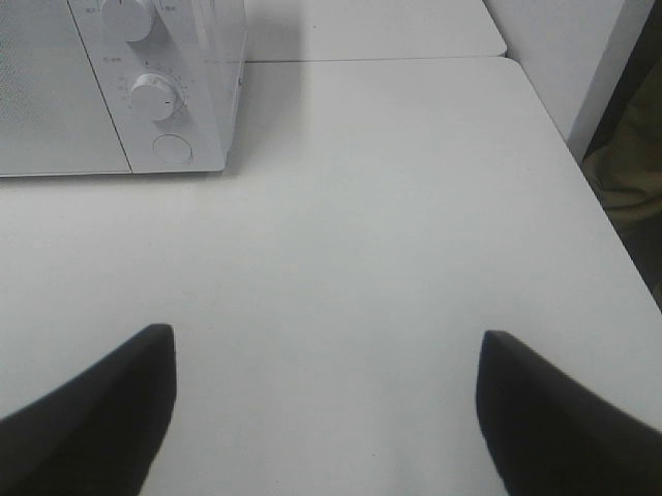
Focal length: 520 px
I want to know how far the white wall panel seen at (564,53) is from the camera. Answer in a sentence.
Relative to the camera, the white wall panel seen at (564,53) sits at a depth of 0.580m.
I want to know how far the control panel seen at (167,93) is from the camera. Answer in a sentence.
Relative to the camera, the control panel seen at (167,93) sits at a depth of 0.437m.
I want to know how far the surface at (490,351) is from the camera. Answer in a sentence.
Relative to the camera, the surface at (490,351) sits at a depth of 0.115m.
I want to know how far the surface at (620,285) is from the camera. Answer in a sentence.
Relative to the camera, the surface at (620,285) sits at a depth of 0.435m.
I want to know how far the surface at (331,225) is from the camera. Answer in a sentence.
Relative to the camera, the surface at (331,225) sits at a depth of 0.487m.
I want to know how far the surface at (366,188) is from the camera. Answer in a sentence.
Relative to the camera, the surface at (366,188) sits at a depth of 0.521m.
